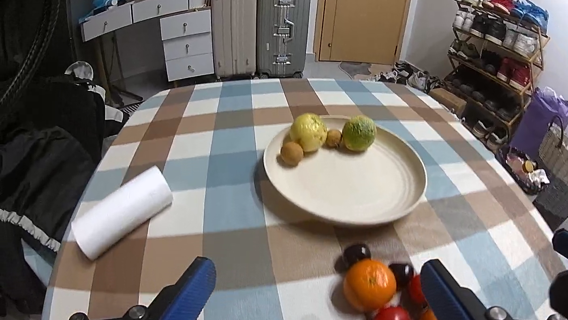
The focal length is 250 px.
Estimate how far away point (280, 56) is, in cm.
154.6
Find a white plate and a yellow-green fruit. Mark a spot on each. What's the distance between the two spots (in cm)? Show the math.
White plate: pixel (374, 186), depth ≈ 29.5 cm
Yellow-green fruit: pixel (309, 129), depth ≈ 29.8 cm
Gap in the image plane ≈ 10.5 cm
Depth gap = 29.8 − 29.5 = 0.3 cm
Distance = √(gap in the image plane² + depth gap²) = √(10.5² + 0.3²) = 10.5 cm
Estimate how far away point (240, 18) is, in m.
1.29
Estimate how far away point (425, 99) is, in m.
0.54
